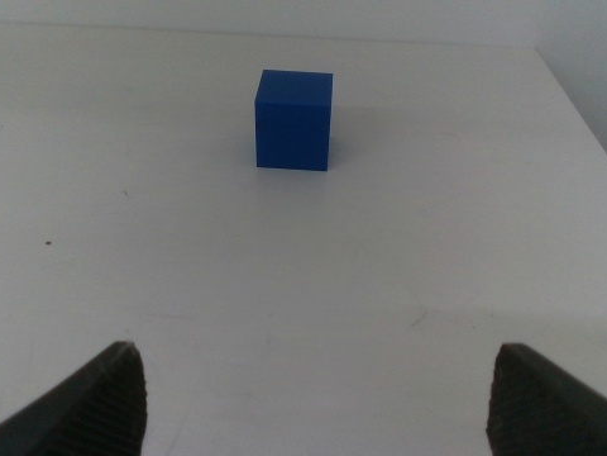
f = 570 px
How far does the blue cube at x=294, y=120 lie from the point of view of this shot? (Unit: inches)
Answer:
It's roughly 15.2 in from the lens.
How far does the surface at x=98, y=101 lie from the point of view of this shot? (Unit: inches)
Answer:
It's roughly 19.2 in from the lens.
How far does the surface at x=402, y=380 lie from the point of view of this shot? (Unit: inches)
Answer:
It's roughly 10.9 in from the lens.
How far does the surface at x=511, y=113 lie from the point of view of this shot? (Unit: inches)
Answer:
It's roughly 20.0 in from the lens.
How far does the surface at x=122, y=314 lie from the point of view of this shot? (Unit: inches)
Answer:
It's roughly 11.8 in from the lens.
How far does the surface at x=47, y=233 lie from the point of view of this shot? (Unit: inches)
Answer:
It's roughly 13.7 in from the lens.
